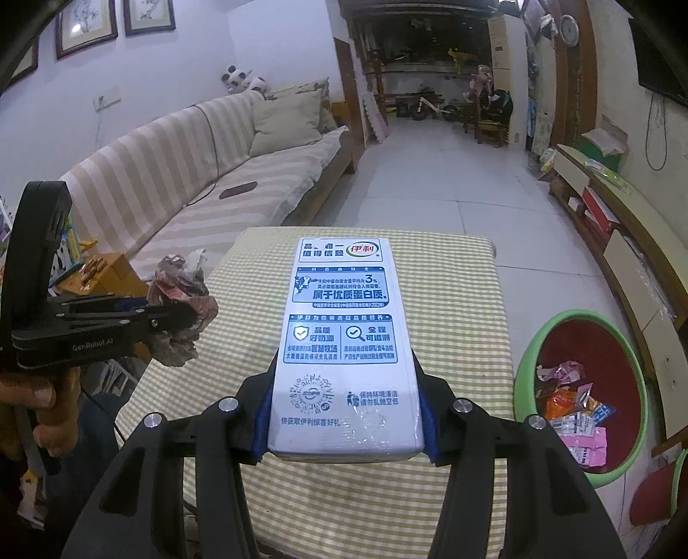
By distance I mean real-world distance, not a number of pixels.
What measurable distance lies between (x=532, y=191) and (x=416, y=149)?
1.21m

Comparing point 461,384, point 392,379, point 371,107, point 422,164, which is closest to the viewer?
point 392,379

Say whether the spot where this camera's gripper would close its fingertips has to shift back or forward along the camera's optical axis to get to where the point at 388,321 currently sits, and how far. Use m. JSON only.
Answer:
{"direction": "back", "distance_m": 0.024}

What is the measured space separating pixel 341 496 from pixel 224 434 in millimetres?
217

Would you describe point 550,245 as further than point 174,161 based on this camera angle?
Yes

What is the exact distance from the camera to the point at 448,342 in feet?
1.03

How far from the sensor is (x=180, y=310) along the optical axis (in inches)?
6.36

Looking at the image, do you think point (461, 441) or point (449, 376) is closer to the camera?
point (461, 441)

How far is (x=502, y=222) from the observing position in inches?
47.96

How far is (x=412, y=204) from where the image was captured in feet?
4.72

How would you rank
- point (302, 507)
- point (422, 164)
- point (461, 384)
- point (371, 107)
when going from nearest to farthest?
point (302, 507)
point (461, 384)
point (422, 164)
point (371, 107)

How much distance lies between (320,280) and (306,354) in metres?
0.04

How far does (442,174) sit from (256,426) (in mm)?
2030

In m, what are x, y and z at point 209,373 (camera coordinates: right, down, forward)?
(-0.190, 0.117, 0.326)

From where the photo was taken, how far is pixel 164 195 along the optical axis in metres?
0.89

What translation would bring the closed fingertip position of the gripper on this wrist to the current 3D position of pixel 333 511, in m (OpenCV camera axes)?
(-0.011, 0.180, 0.062)

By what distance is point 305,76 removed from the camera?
145.9cm

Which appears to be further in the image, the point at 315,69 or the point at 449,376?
the point at 315,69

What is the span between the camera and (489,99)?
6.251 ft

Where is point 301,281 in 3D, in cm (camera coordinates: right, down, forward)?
(-1.9, -0.4, 12.0)

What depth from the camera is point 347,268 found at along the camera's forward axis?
0.13 m

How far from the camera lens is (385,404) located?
0.08 meters

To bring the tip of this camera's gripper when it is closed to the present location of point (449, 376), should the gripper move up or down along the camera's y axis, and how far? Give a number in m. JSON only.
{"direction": "down", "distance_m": 0.065}

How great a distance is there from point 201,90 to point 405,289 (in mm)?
1863

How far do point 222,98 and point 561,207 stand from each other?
230.1 cm

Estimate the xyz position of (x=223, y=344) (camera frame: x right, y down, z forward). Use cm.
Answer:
(-18.0, 8.1, 36.1)

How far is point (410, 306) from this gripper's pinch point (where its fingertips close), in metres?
0.25
